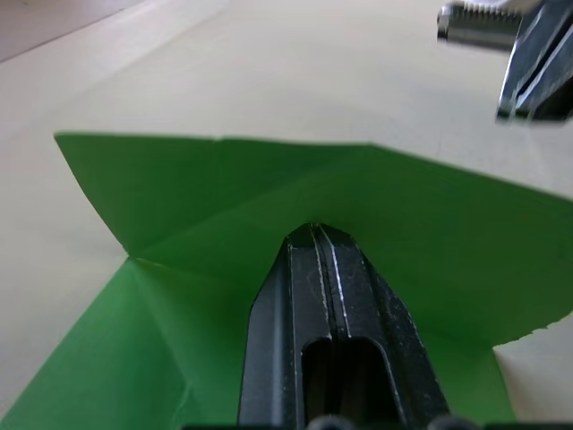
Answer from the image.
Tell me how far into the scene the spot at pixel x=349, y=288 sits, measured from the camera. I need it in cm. Depth: 6.6 cm.
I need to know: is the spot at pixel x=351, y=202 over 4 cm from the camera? Yes
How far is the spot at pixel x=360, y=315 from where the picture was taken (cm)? The depth is 6.2 cm.
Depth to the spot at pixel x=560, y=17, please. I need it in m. About 0.096 m from the camera.
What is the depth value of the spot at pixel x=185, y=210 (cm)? About 9.8 cm.
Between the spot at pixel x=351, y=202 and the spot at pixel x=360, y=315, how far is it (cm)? approx 3.3 cm
